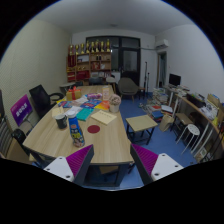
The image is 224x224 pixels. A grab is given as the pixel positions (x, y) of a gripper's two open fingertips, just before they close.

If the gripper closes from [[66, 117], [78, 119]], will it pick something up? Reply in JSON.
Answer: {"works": true}

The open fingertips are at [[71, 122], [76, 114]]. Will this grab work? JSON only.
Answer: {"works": true}

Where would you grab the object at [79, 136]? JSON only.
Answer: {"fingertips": [[67, 122], [77, 114]]}

